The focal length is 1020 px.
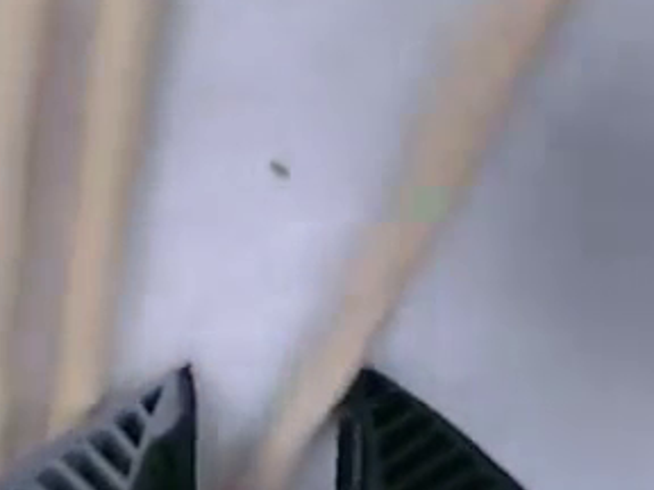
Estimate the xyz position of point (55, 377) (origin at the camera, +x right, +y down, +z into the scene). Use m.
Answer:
(-0.037, 0.018, 0.140)

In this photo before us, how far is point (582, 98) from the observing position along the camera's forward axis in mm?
124

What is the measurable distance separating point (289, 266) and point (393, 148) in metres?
0.021

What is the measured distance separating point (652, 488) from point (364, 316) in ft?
0.188

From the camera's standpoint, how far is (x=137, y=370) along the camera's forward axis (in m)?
0.143

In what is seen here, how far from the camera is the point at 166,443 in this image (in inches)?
5.34

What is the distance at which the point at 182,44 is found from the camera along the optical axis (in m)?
0.116

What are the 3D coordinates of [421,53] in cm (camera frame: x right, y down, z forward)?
(1.1, -2.2, 11.9)

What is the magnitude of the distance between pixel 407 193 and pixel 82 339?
0.048 metres

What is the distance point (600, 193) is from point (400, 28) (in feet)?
0.117

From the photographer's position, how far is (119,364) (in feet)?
0.466

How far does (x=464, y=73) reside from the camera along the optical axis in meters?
0.121

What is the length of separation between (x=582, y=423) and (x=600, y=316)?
0.019 metres

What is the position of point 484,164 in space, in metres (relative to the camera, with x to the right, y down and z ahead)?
(0.019, -0.010, 0.128)

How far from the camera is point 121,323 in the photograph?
0.138 meters

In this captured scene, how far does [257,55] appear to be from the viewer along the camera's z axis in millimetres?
117

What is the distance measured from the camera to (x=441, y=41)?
118 millimetres
